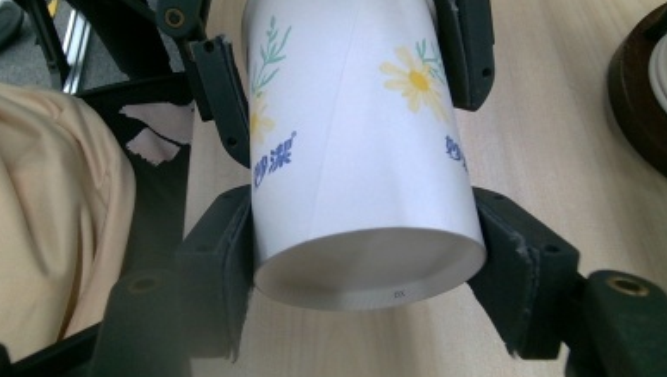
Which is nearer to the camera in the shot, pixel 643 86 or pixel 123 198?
pixel 643 86

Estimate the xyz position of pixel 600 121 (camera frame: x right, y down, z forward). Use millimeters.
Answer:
(122, -31, 172)

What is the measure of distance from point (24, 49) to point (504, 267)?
1547 millimetres

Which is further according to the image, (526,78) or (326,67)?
(526,78)

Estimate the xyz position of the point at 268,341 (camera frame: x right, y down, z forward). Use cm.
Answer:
(-2.7, 6.4, 15.5)

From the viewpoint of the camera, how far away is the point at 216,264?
61mm

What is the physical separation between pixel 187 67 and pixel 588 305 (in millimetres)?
110

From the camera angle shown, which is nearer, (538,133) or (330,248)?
(330,248)

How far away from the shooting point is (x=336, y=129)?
0.219ft

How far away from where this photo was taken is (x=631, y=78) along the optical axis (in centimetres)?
16.6

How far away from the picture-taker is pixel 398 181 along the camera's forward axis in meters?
0.06

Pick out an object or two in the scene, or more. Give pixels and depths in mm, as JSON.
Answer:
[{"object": "cup", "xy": [361, 145], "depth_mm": 65}]

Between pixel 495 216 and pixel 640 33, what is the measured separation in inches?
6.44

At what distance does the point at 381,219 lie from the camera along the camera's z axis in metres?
0.06

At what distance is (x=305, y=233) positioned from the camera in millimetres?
62

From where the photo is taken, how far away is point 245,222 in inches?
2.93

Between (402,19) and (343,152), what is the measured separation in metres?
0.04

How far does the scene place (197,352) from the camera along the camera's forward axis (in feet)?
0.22
